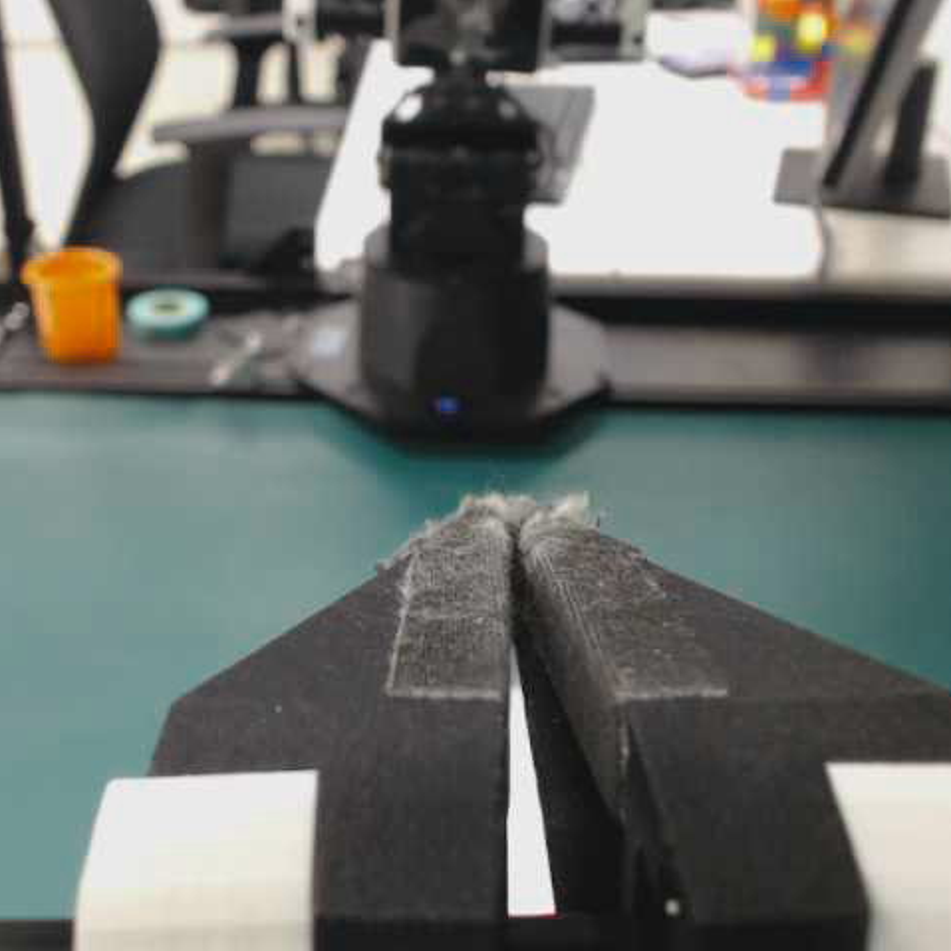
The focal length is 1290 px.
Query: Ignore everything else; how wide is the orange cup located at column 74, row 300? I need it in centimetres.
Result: roughly 5.5cm
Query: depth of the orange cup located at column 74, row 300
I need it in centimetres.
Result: Roughly 82.8cm.
